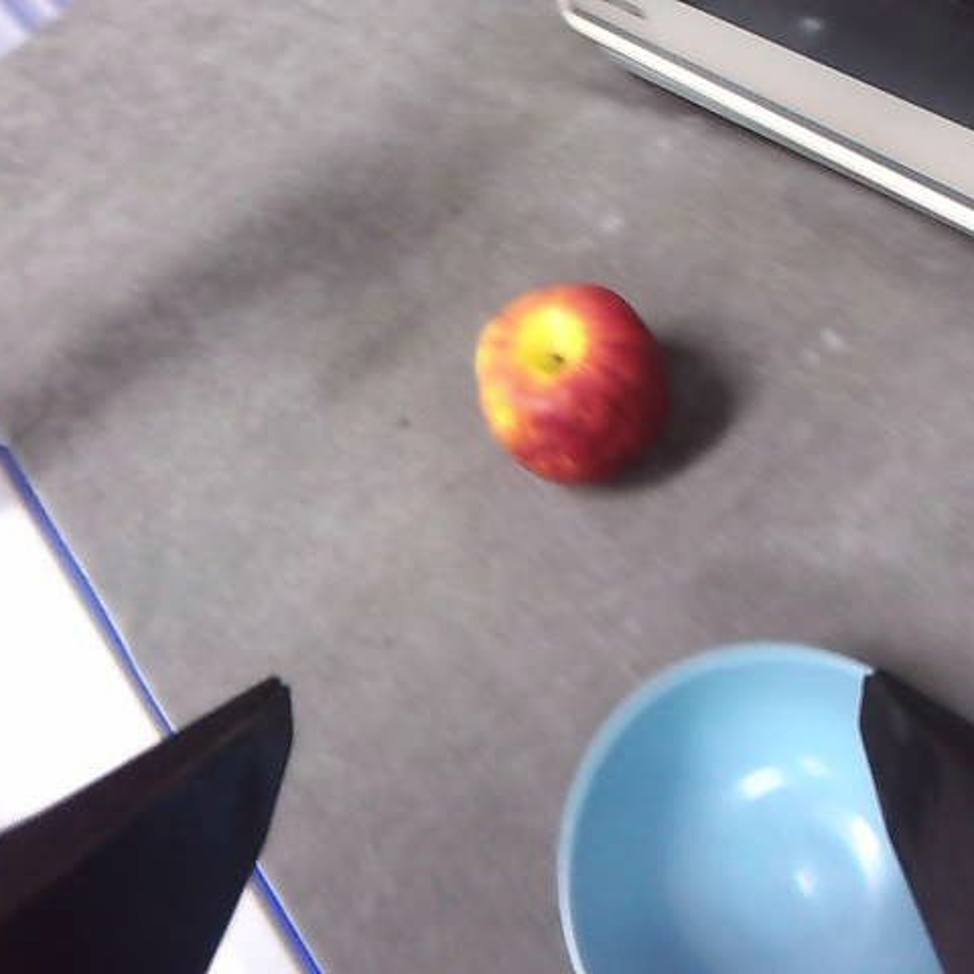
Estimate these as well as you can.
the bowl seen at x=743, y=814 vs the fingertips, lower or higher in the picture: lower
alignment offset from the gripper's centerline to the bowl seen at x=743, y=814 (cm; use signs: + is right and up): (5.3, -13.2)
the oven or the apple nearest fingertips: apple
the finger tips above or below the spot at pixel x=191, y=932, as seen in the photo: above
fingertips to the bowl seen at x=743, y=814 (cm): 19.3
